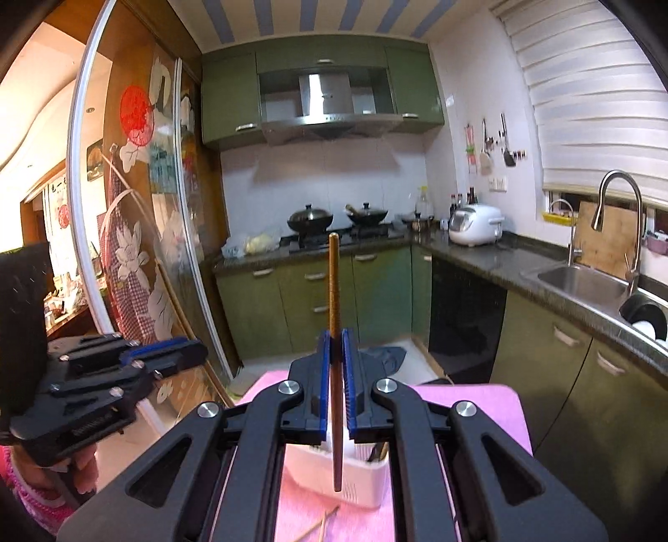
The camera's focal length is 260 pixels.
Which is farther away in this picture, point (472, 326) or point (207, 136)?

For point (472, 326) versus point (207, 136), the deeper object is point (207, 136).

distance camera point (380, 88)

The estimated depth of point (380, 88) from the camera is 162 centimetres.

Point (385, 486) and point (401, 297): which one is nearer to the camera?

Depth-wise, of point (385, 486) and point (401, 297), the nearer is point (385, 486).

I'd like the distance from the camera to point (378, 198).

In this image, the depth of point (378, 198) is roughly 207 centimetres.

